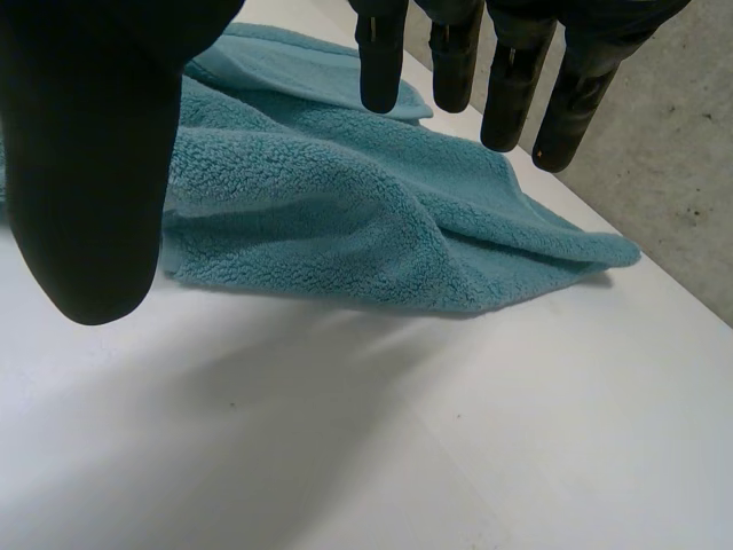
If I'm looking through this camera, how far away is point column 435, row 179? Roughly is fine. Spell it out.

three hundred seventy-seven millimetres

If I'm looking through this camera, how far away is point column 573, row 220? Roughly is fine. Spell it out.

five hundred seventy-seven millimetres

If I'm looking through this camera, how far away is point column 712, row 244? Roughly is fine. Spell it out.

five hundred sixty-five millimetres

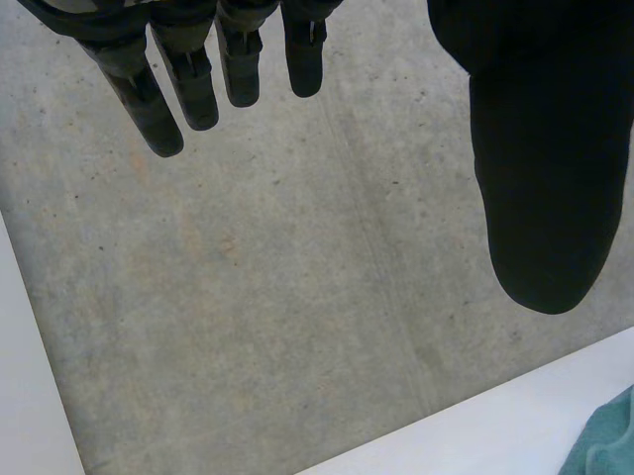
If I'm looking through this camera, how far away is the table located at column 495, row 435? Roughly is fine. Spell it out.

five hundred eighty-eight millimetres

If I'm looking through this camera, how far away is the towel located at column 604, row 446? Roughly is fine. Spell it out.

four hundred forty-five millimetres

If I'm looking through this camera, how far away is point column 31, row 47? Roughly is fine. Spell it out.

six hundred thirty-one millimetres

